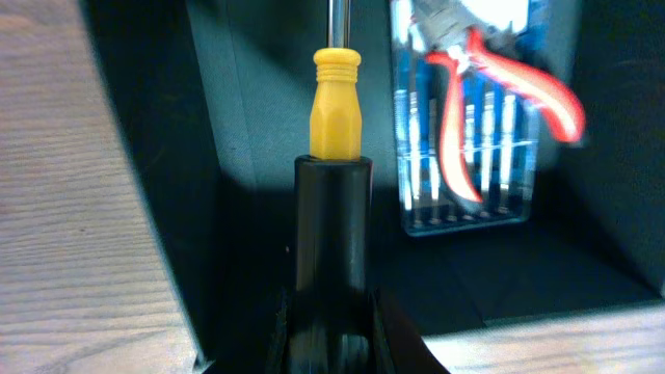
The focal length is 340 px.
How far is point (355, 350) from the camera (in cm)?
7.7
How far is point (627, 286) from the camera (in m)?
0.15
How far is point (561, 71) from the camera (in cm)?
18.0
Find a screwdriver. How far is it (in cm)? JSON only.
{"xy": [328, 327], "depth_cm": 7.6}
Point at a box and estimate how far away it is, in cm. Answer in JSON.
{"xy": [206, 65], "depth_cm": 16.6}
